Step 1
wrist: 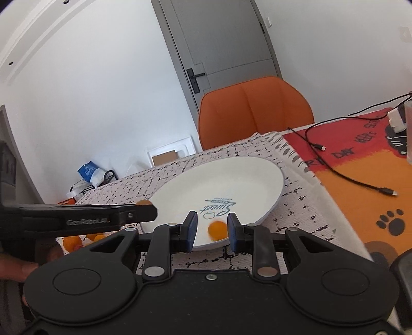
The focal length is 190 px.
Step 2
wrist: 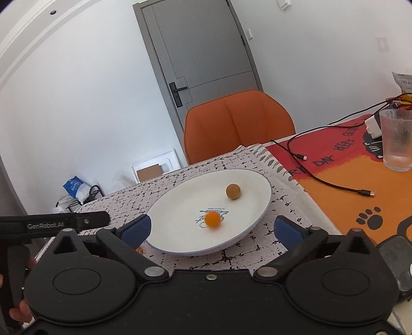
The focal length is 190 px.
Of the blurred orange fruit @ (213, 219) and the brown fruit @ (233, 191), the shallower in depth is the blurred orange fruit.
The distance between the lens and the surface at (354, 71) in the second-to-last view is 0.6m.
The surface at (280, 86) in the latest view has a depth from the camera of 1.3m.
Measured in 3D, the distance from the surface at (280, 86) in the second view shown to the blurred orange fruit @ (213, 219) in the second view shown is 1.3m.
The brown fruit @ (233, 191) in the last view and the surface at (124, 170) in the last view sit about 1.7m from each other.
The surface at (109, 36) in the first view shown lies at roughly 1.3m from the camera.
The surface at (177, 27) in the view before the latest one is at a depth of 1.3m.
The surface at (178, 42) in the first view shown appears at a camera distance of 1.4m.
